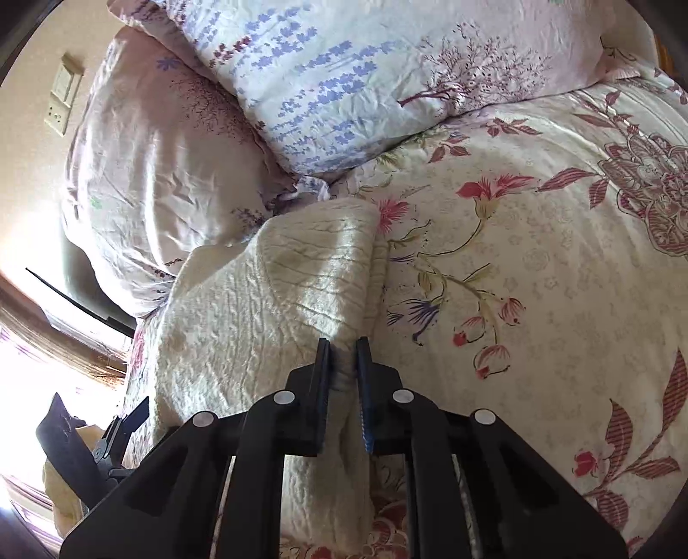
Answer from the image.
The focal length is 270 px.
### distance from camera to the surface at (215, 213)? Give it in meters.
0.246m

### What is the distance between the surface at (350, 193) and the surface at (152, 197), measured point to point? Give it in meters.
0.214m

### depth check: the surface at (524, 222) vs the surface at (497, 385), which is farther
the surface at (524, 222)

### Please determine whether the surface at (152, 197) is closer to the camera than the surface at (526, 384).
no

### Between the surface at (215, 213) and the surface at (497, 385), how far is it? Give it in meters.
0.276m

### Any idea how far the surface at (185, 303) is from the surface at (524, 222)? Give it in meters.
0.260m

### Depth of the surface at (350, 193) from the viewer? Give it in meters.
0.229m

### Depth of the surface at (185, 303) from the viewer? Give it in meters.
0.202m

